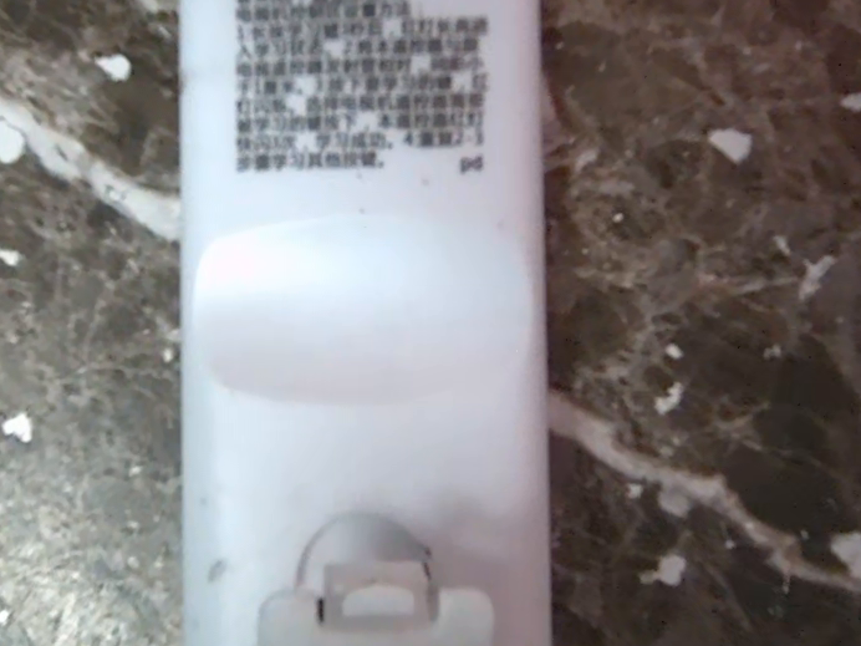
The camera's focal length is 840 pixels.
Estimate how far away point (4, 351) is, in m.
0.13
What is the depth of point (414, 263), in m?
0.11
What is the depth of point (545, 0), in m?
0.13
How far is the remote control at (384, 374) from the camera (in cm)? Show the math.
True size ≈ 4.6 cm
Edge pixels: (182, 377), (544, 372)
Apparent size = √((544 − 182)² + (377 − 372)²) = 362 px
Depth = focal length × true size ÷ apparent size = 840 × 4.6 ÷ 362 = 10.7 cm
